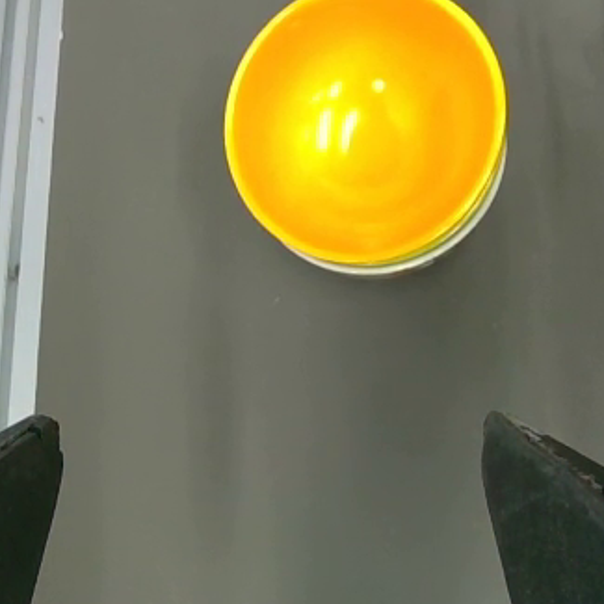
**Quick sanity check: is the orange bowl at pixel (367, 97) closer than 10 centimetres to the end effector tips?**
No.

